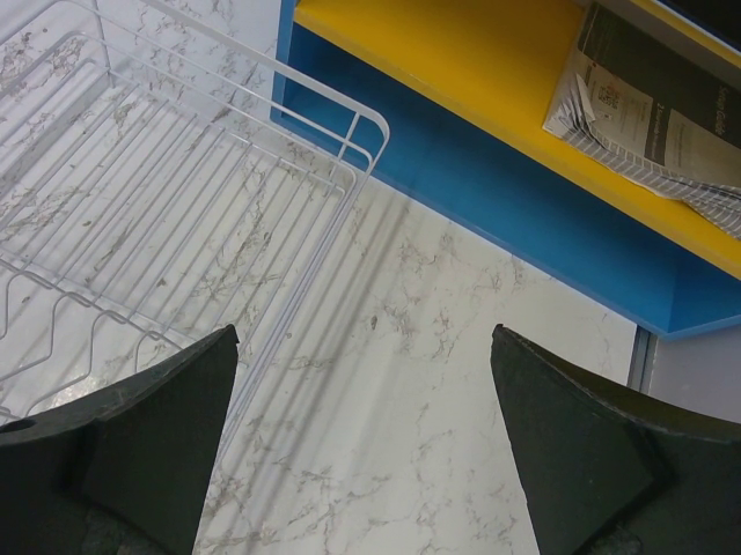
For alignment with the newspaper at (642, 110), would you move the gripper left or right?
right
Does the end effector need a leftward or rightward shift to align with the dish rack at (166, 214)?
left
how far till the fingertips are even with the newspaper at (642, 110)
Measure in mm. Just the number.
290
What depth does the camera see the dish rack at (166, 214) at (mm)? Just the number.
413
